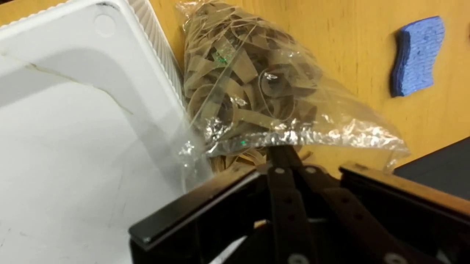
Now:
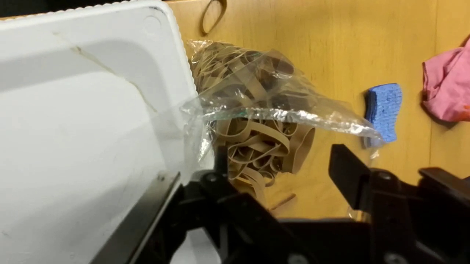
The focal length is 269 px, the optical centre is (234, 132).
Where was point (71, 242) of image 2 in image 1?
[83, 235]
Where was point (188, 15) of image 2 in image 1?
out of view
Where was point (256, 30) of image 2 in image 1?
out of view
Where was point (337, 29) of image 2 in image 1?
out of view
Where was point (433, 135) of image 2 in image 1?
out of view
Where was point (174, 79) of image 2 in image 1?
[145, 80]
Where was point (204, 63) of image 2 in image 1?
[191, 37]
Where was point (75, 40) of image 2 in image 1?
[27, 56]
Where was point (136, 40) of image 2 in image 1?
[92, 45]
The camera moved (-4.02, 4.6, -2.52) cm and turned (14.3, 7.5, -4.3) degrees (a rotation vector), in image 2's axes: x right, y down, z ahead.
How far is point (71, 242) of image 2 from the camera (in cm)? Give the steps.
Same point in image 1: (83, 235)
Lens distortion: small
Without the rotation = (83, 235) rotated by (-14.3, -7.5, 4.3) degrees = (-7, 321)
Shift in y = 321 − 242 = 79 px
Pixels from centre = 321 − 132 = 189 px
Depth = (focal length × move down − pixels from centre × move ahead) ÷ shift = (269 × 4.6 − 189 × (-2.52)) ÷ 79 = (1237.4 − (-476.28)) ÷ 79 = 1713.68 ÷ 79 = 21.7 cm
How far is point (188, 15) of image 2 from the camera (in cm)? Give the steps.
Same point in image 1: out of view, so can't triangulate
Estimated depth ≈ 35.7 cm
